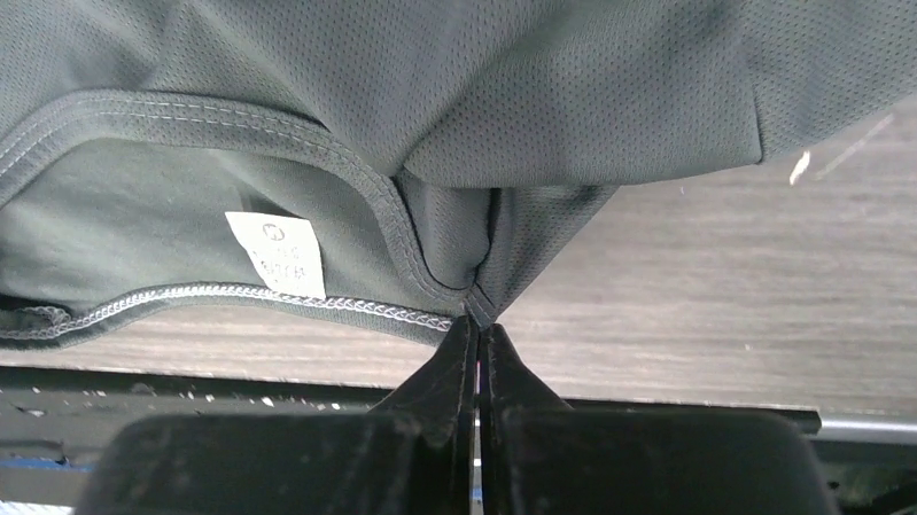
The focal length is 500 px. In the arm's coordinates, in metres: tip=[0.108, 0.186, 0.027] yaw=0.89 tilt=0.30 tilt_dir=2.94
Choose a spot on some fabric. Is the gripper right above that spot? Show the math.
Fabric: pixel (437, 125)
Spot straight below the gripper: (488, 295)
Error right in the picture ≈ -0.008 m
Error up in the picture ≈ 0.063 m
Picture right, in the arm's axes = (cos(yaw), sin(yaw)) = (cos(0.89), sin(0.89)) = (0.629, 0.777)
Picture up, in the arm's axes = (-sin(yaw), cos(yaw)) = (-0.777, 0.629)
Move = error right × picture right + error up × picture up = -0.008 × (0.629, 0.777) + 0.063 × (-0.777, 0.629) = (-0.054, 0.033) m
Target = tip + move = (0.108, 0.186) + (-0.054, 0.033) = (0.054, 0.219) m
Distance to move = √((-0.054)² + 0.033²) = 0.063 m
Lined up (within 0.02 m)? 0.063 ≥ 0.02, so no
